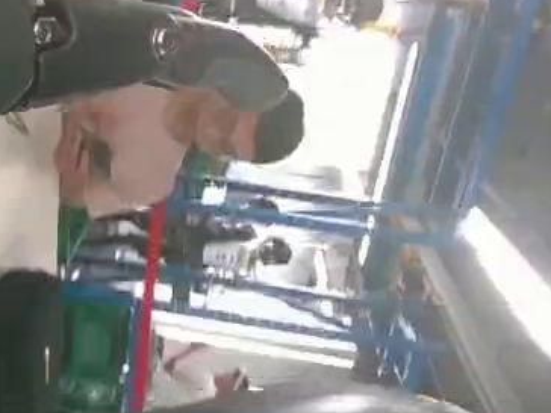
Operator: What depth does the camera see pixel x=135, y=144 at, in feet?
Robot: I'd say 5.0 feet.
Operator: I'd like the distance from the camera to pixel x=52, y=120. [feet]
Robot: The depth is 4.1 feet.
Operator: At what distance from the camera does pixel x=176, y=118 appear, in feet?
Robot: It's about 5.0 feet away.
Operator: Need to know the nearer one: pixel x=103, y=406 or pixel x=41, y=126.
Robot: pixel x=41, y=126
